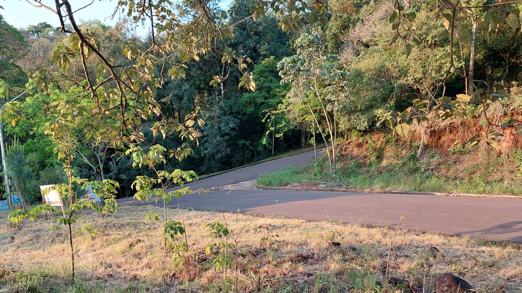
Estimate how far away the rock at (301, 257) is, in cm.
453.5
